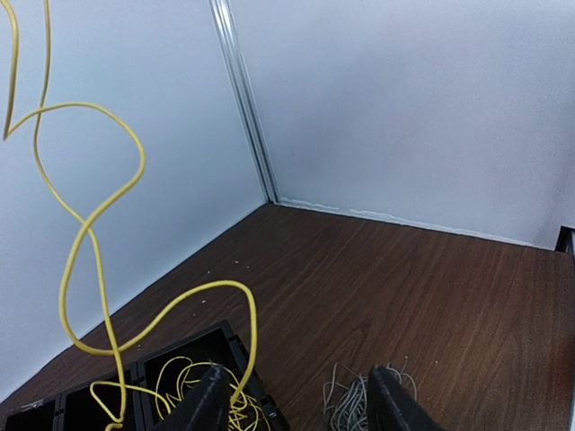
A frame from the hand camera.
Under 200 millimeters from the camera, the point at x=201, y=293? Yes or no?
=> No.
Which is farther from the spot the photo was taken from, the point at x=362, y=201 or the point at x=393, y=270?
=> The point at x=362, y=201.
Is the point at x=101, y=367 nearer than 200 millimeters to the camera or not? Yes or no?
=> No.
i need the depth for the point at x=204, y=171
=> 673 millimeters.
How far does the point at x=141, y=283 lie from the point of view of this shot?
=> 586 millimeters.
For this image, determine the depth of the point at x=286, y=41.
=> 565 millimeters.
